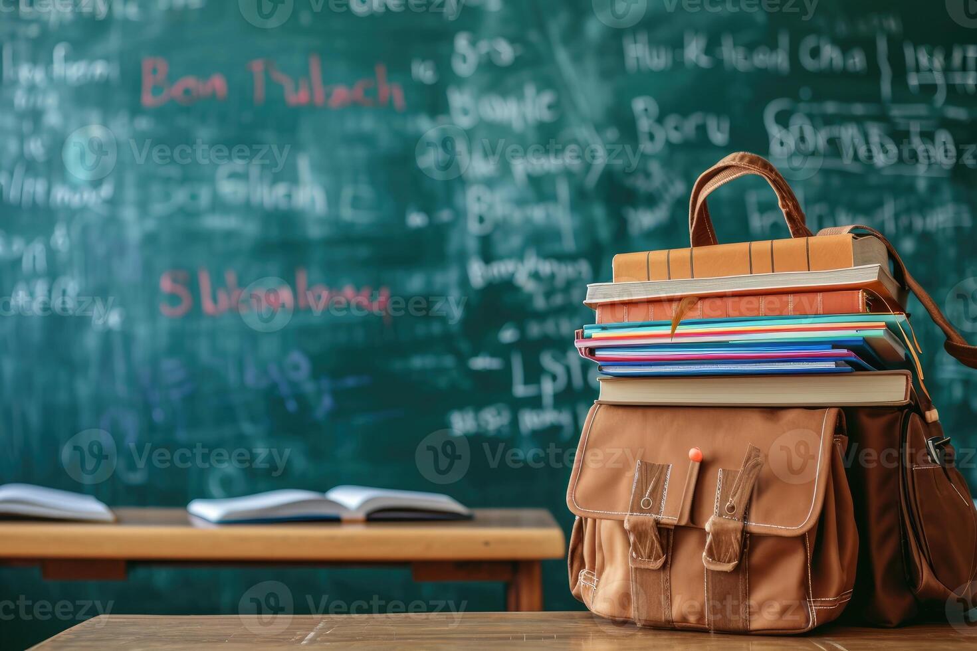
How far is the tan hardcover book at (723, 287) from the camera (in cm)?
208.9
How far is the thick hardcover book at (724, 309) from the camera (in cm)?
209.1
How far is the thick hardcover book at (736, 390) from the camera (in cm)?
208.4
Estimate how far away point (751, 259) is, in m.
2.10
